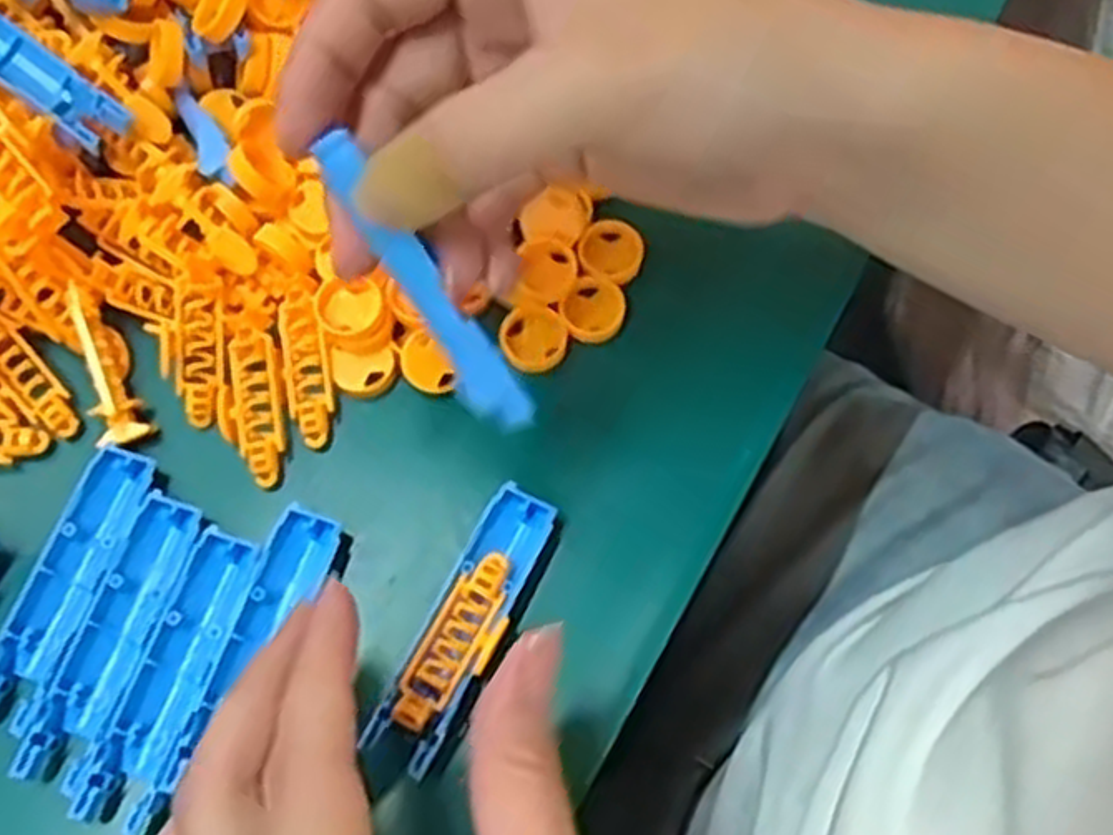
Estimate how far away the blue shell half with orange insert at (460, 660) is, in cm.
30.2
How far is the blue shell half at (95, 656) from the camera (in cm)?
30.5
